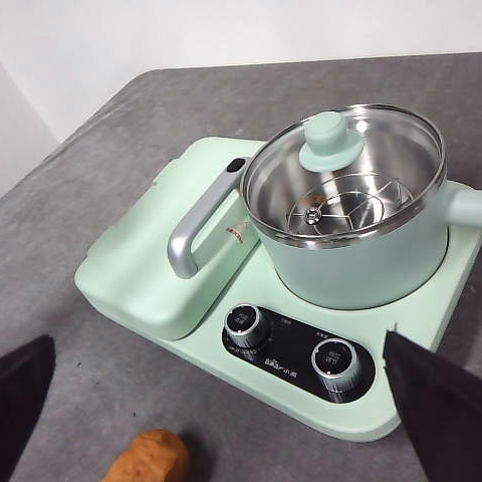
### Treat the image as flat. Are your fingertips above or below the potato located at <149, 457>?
Above

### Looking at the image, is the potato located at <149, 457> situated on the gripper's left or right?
Left

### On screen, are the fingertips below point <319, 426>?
No

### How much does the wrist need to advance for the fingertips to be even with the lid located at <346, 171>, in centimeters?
25 cm

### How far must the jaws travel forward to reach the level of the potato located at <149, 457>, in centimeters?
17 cm

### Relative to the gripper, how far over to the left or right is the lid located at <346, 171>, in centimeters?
Right: 10 cm

